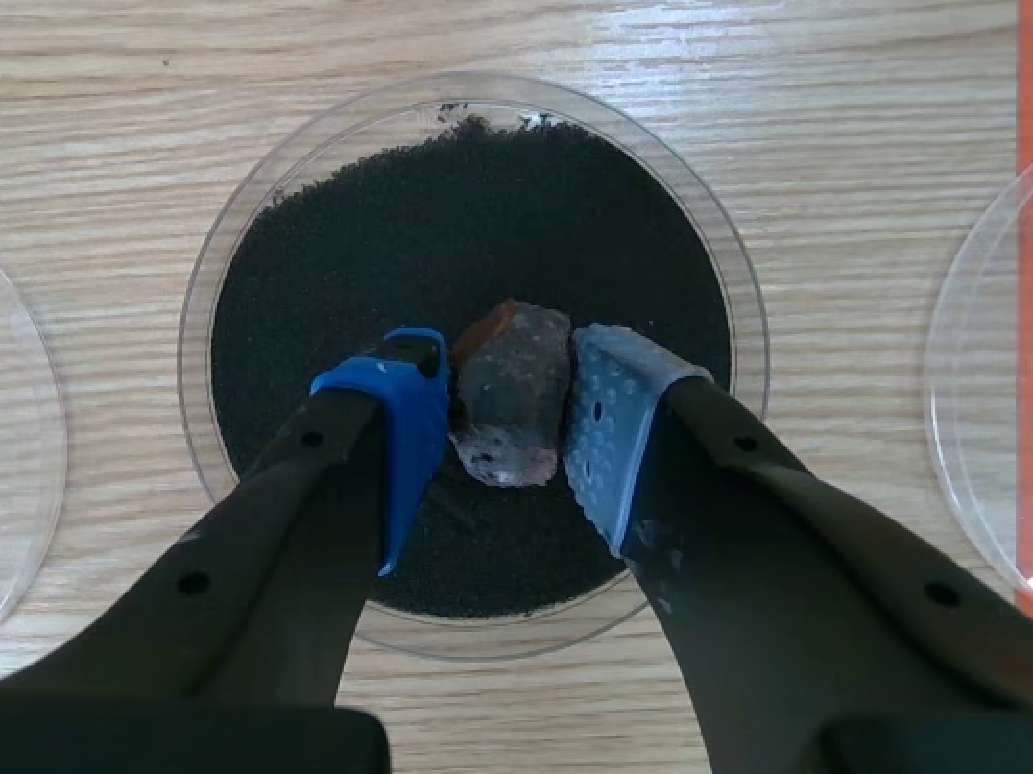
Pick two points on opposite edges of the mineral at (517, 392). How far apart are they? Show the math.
True span ≈ 2.1 cm
Edge pixels: (454, 392), (569, 392)
Span in pixels = 569 - 454 = 115 px
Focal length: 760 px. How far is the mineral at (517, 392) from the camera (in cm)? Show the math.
Depth = focal length · true span / span in pixels = 760 · 2.1 / 115 = 13.9 cm
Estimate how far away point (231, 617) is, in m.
0.07
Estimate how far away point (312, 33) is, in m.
0.13
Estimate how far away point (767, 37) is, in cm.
12.5
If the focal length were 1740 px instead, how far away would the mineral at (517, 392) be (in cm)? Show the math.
Depth = focal length · true span / span in pixels = 1740 · 2.1 / 115 = 31.8 cm
